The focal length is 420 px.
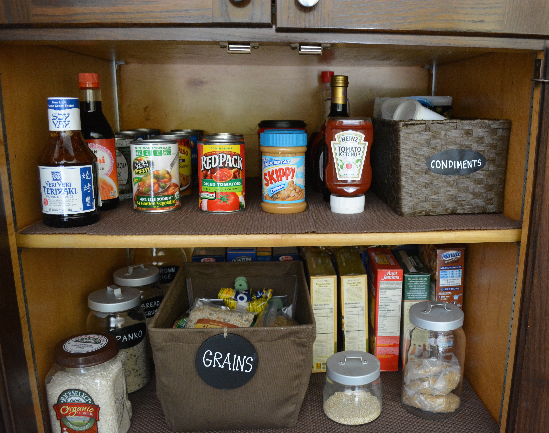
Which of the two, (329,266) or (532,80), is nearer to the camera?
(532,80)

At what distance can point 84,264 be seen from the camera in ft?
3.42

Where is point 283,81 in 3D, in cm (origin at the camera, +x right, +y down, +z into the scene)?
(3, -39, 123)

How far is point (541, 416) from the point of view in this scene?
79cm

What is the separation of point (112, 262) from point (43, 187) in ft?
1.58

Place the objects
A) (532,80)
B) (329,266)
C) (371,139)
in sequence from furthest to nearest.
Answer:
(329,266) → (371,139) → (532,80)

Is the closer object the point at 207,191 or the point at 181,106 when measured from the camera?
the point at 207,191

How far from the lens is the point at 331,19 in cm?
68

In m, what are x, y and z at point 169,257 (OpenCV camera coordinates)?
(-0.32, 0.12, 1.27)

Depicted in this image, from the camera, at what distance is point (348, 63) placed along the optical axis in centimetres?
117

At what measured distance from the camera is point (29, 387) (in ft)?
2.59

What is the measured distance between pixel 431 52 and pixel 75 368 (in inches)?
38.2

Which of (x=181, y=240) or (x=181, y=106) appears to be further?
(x=181, y=106)

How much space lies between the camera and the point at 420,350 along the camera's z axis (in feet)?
3.29

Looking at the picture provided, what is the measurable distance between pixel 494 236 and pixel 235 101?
79 cm

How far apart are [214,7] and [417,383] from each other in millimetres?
875

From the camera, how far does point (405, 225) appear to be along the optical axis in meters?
0.81

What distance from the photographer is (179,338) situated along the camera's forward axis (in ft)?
2.70

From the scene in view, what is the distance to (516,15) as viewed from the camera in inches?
27.2

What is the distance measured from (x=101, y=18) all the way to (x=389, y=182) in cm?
64

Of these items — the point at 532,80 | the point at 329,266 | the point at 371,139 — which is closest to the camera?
the point at 532,80

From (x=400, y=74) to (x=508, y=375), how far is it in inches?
32.7

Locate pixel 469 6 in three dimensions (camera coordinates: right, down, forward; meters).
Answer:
(0.32, -0.34, 0.69)
